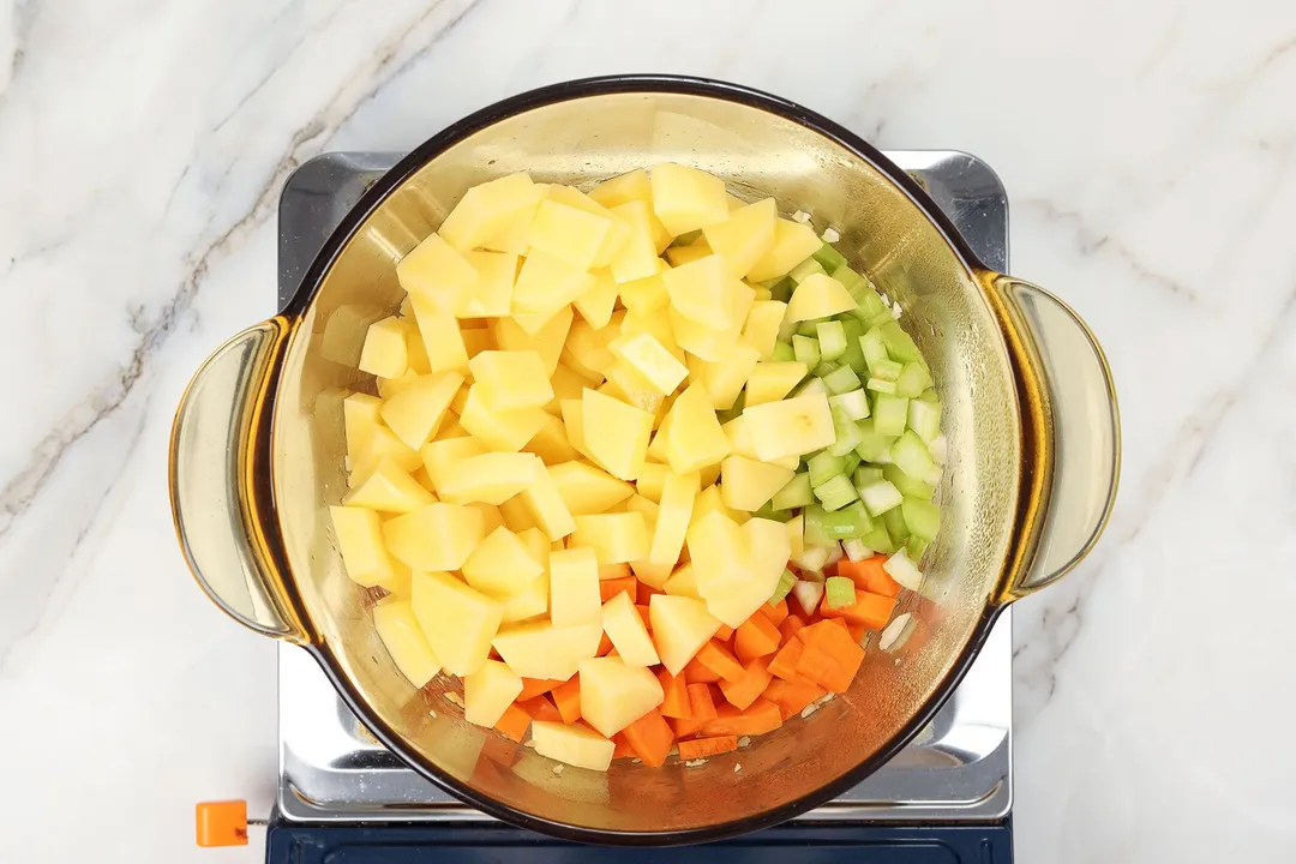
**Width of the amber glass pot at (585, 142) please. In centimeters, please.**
31.5 centimeters

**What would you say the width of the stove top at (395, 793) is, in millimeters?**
279 millimeters

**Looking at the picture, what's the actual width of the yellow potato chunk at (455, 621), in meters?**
0.024 meters

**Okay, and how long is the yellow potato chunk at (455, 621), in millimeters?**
36 millimeters

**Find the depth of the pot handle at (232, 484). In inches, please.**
16.4 inches

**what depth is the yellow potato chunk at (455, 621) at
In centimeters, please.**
42.7 centimeters

